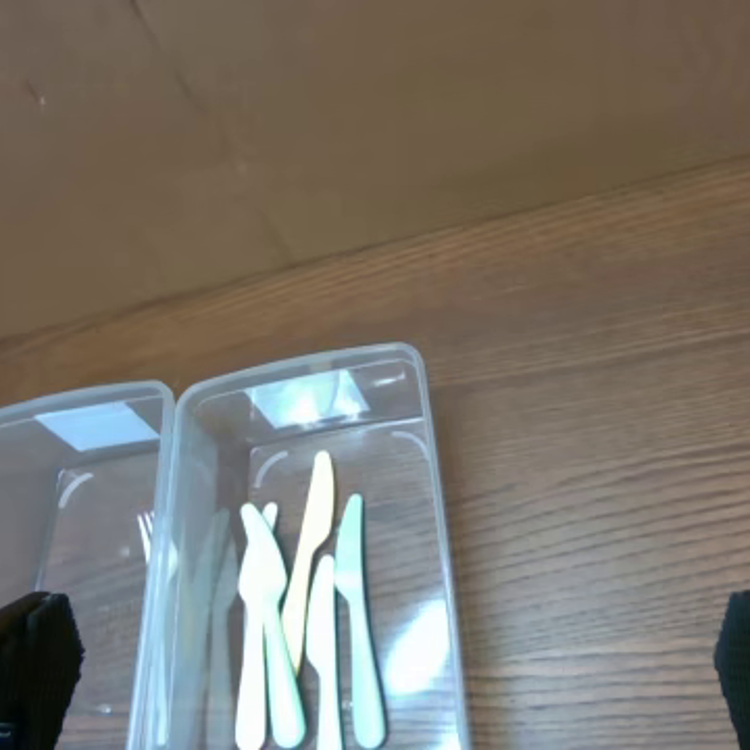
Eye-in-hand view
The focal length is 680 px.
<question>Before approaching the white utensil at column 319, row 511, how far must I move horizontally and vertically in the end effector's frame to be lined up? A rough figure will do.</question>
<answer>6 centimetres to the left, 24 centimetres down.</answer>
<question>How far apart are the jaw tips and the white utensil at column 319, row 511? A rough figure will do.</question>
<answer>44 centimetres.</answer>
